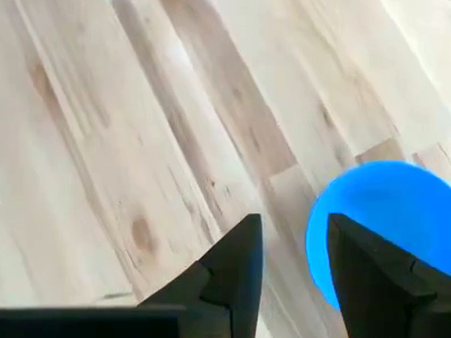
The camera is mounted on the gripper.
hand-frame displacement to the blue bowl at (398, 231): right: 10.1 cm, down: 10.4 cm, forward: 17.2 cm
